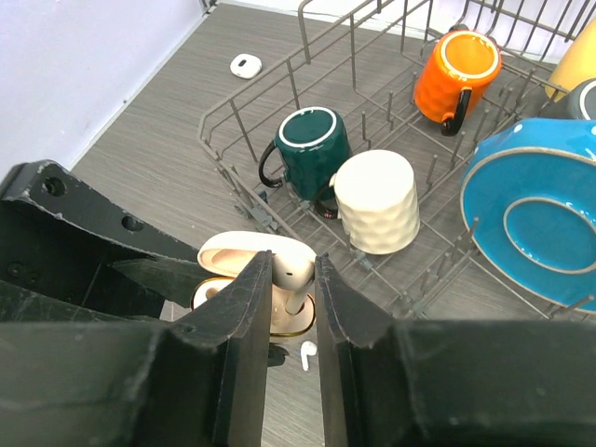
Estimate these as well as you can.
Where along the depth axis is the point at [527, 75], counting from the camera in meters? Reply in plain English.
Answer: The depth is 0.474 m.
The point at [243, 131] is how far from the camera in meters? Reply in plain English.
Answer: The depth is 0.460 m.
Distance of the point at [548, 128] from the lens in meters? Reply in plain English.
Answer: About 0.269 m from the camera.
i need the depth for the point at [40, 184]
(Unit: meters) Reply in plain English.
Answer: Maybe 0.136 m.
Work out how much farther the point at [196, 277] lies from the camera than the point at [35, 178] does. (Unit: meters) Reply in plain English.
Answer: About 0.030 m.
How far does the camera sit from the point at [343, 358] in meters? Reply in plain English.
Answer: The point at [343, 358] sits about 0.064 m away.
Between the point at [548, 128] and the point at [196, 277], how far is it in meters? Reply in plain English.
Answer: Just about 0.273 m.
